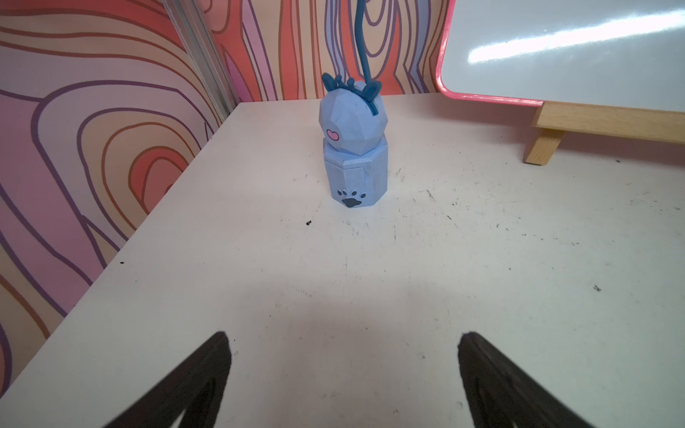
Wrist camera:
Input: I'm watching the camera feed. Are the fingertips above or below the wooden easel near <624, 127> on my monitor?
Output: below
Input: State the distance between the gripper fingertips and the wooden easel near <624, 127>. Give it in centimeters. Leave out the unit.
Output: 26.5
